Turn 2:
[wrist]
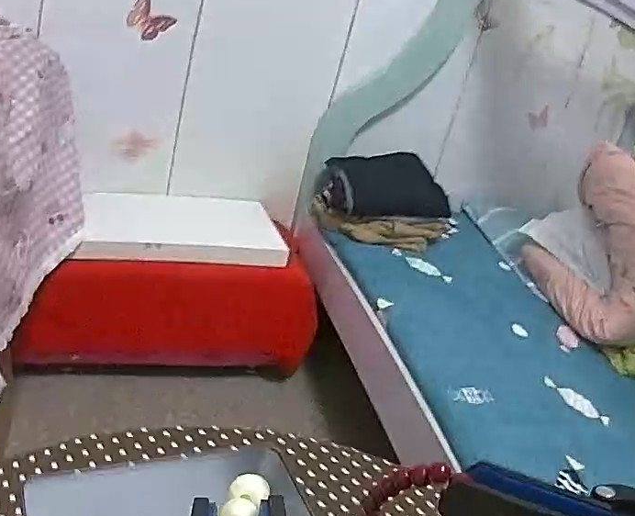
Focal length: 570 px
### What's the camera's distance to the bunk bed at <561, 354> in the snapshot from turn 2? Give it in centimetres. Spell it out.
One hundred twenty-seven centimetres.

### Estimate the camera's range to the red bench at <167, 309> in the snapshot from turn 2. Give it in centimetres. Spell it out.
One hundred thirty-four centimetres.

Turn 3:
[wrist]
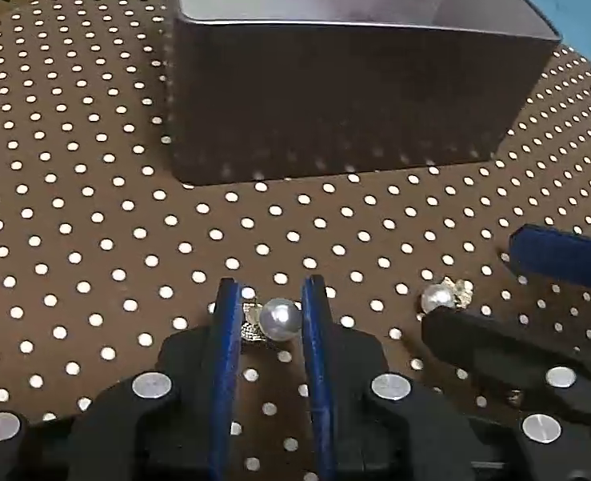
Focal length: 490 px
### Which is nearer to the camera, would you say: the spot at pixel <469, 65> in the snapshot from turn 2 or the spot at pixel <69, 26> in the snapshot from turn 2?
The spot at pixel <69, 26> in the snapshot from turn 2.

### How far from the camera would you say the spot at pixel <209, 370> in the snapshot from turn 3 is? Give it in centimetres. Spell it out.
Nine centimetres.

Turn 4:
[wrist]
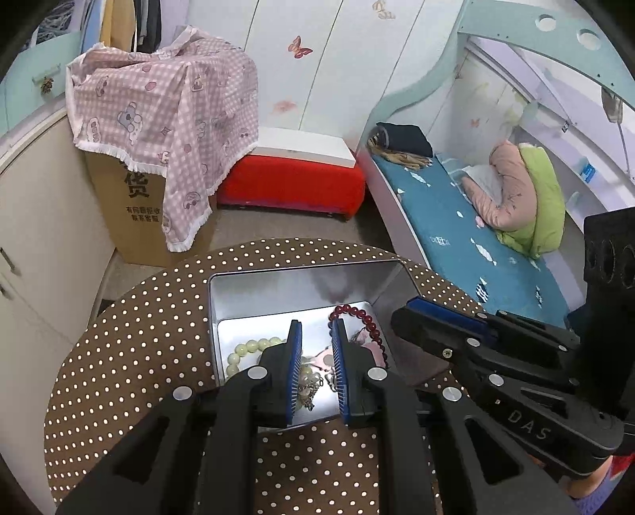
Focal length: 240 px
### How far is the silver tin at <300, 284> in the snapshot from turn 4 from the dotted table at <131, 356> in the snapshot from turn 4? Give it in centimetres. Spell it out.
Fifteen centimetres.

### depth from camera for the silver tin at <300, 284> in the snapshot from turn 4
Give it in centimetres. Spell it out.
Seventeen centimetres.

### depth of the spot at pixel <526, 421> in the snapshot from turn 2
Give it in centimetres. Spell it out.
One hundred centimetres.

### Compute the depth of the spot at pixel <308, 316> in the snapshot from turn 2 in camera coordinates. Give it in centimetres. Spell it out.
One hundred forty-eight centimetres.

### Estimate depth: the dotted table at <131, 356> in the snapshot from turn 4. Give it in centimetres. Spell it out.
Fifteen centimetres.

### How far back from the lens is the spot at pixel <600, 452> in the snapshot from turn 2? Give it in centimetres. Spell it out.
Ninety-seven centimetres.

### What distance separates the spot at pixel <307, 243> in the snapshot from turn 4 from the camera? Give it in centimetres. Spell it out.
Twenty-seven centimetres.

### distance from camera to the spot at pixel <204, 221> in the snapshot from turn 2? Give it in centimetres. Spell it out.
One hundred forty-seven centimetres.

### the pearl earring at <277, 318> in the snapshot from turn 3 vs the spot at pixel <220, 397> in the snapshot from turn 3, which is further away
The pearl earring at <277, 318> in the snapshot from turn 3.

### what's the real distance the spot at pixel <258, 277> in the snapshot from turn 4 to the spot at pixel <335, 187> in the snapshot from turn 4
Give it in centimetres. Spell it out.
One hundred seventeen centimetres.

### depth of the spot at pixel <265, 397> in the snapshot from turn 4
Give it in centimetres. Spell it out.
Seven centimetres.

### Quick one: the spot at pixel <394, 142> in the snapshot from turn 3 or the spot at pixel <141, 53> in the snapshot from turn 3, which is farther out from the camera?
The spot at pixel <141, 53> in the snapshot from turn 3.

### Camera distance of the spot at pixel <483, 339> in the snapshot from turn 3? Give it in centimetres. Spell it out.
Thirteen centimetres.

